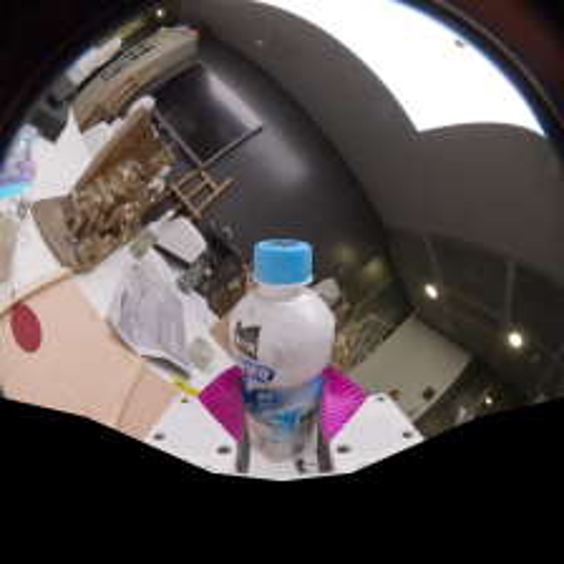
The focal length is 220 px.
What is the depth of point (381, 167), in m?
2.047
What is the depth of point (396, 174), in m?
1.922
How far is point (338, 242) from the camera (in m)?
2.800
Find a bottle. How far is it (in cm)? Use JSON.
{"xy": [283, 333], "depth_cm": 9.3}
